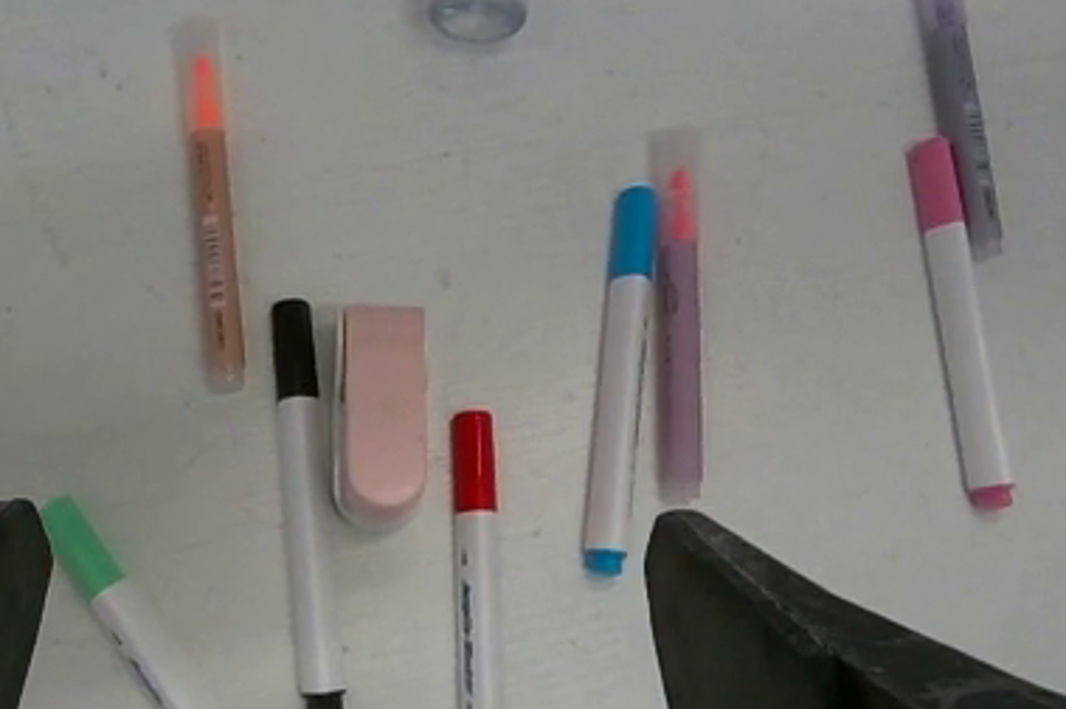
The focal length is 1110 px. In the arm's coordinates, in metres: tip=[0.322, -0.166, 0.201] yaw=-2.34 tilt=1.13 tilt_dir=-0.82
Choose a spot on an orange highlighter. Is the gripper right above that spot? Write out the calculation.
Orange highlighter: pixel (198, 37)
Going straight down, the gripper lands at: (294, 608)
Offset right in the picture ≈ -0.036 m
Offset up in the picture ≈ 0.181 m
Picture right, in the arm's axes = (cos(yaw), sin(yaw)) = (cos(-2.34), sin(-2.34)) = (-0.696, -0.718)
Picture up, in the arm's axes = (-sin(yaw), cos(yaw)) = (0.718, -0.696)
Move = offset right × picture right + offset up × picture up = -0.036 × (-0.696, -0.718) + 0.181 × (0.718, -0.696) = (0.155, -0.100) m
New position = tip + move = (0.322, -0.166) + (0.155, -0.100) = (0.477, -0.266) m
Distance to move = √(0.155² + (-0.100)²) = 0.184 m
Lined up (within 0.02 m)? 0.184 ≥ 0.02, so no
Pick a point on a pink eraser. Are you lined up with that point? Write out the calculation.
Pink eraser: pixel (381, 398)
Going straight down, the gripper lands at: (294, 608)
Offset right in the picture ≈ 0.021 m
Offset up in the picture ≈ 0.055 m
Picture right, in the arm's axes = (cos(yaw), sin(yaw)) = (cos(-2.34), sin(-2.34)) = (-0.696, -0.718)
Picture up, in the arm's axes = (-sin(yaw), cos(yaw)) = (0.718, -0.696)
Move = offset right × picture right + offset up × picture up = 0.021 × (-0.696, -0.718) + 0.055 × (0.718, -0.696) = (0.025, -0.053) m
New position = tip + move = (0.322, -0.166) + (0.025, -0.053) = (0.347, -0.219) m
Distance to move = √(0.025² + (-0.053)²) = 0.059 m
Lined up (within 0.02 m)? 0.059 ≥ 0.02, so no
